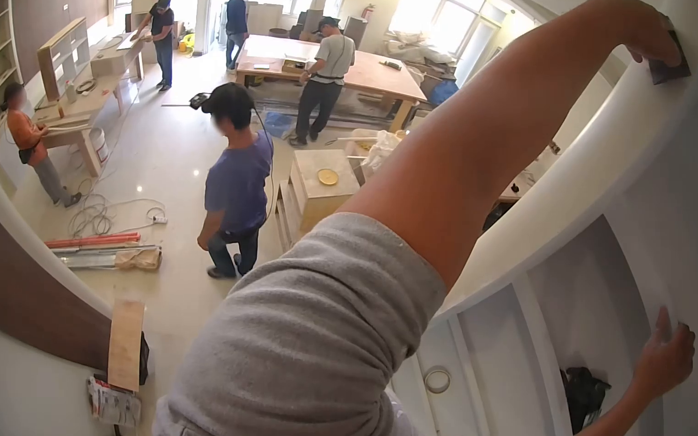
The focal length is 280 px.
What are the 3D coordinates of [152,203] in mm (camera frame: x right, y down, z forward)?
(-1778, -106, 2093)

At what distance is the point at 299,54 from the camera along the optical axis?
314.9cm

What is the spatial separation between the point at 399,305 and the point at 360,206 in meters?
0.068

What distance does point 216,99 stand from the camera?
1005mm

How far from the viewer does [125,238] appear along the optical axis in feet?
6.191

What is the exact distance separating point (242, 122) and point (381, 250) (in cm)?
112.7

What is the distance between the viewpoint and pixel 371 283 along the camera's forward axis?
5.70 inches

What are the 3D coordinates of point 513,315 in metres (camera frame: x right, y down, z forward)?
(0.456, 0.276, 0.651)

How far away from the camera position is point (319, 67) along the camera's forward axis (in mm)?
2478

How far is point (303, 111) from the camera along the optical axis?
3.003 metres

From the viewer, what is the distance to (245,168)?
47.28 inches

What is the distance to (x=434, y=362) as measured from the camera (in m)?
0.831

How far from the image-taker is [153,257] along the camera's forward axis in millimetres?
1890

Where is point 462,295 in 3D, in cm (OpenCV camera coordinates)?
(23.5, 16.2, 53.4)
